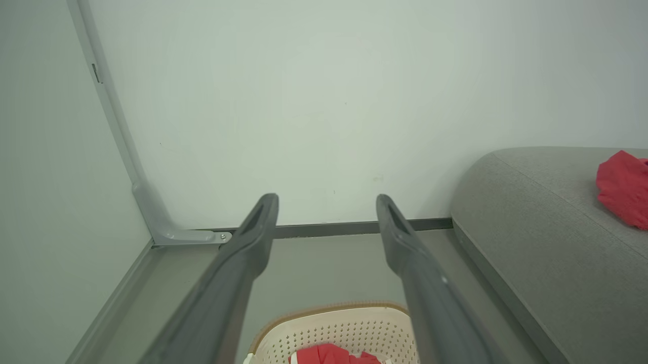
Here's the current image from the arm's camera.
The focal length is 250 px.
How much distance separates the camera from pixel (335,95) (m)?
~0.584 m.

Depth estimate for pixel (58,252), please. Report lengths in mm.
~397 mm.

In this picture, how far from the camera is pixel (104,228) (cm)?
~50.5 cm.

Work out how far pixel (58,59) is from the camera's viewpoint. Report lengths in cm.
~40.0 cm.

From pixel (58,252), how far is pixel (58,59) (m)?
~0.339 m.

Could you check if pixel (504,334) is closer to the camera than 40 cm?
Nope.

